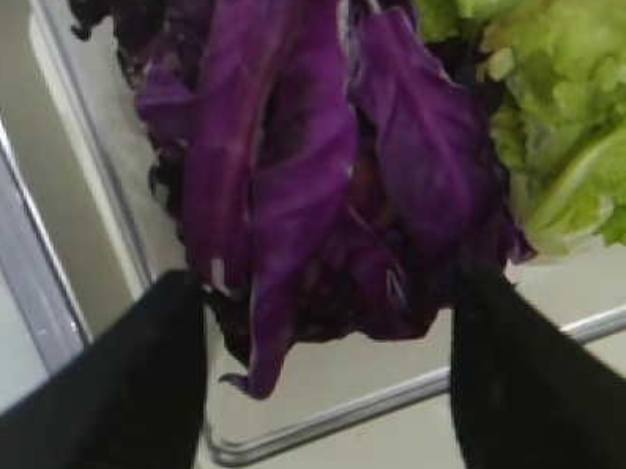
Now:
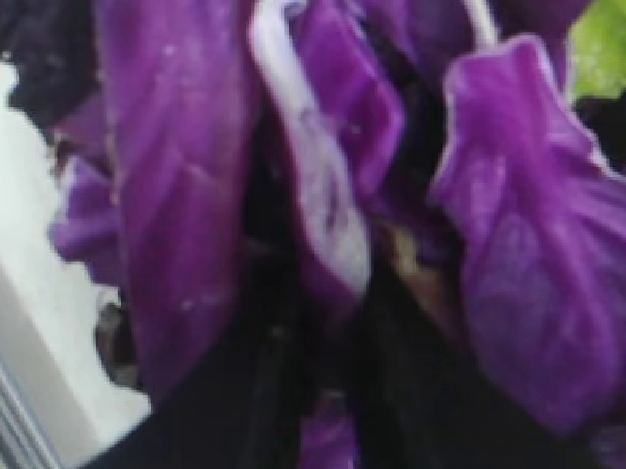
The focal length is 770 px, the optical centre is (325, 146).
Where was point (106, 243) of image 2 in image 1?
[172, 108]
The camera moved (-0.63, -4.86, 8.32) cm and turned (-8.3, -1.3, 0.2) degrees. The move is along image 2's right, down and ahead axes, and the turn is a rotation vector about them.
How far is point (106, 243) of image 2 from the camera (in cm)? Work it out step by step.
Match in image 1: (172, 108)
Lens distortion: small
Corrected for the turn = (172, 108) rotated by (8.3, 1.3, -0.2) degrees = (187, -4)
Shift in y = -4 - 243 = -247 px
Pixels from centre = -4 - 146 = -150 px
Depth = (focal length × move down - pixels from centre × move ahead) / shift = (770 × (-4.86) - (-150) × 8.32) / (-247) = (-3742.2 - (-1248)) / (-247) = -2494.2 / (-247) = 10.1 cm
